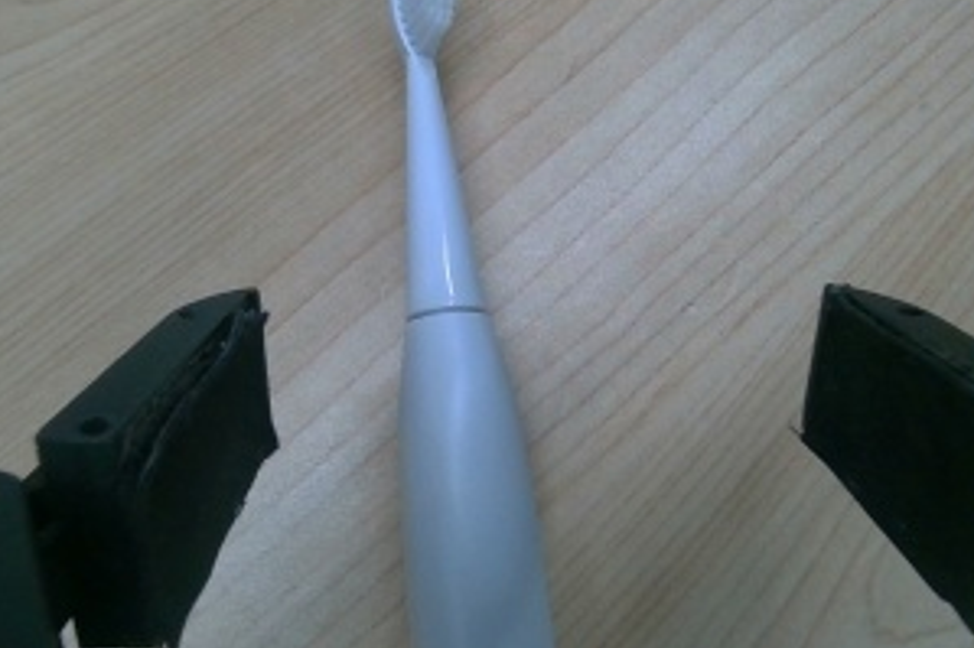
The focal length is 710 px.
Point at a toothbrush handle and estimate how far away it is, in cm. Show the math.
Pixel: (473, 551)
Opposite edges: (404, 504), (530, 490)
Size in the image = sqrt((530 - 404)**2 + (504 - 490)**2) = 127 px
True size ~ 2.2 cm
Distance = focal length * true size / size in the image = 710 * 2.2 / 127 = 12.3 cm
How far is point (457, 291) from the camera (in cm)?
13.4
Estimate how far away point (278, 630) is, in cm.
13.7
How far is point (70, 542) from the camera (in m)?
0.07
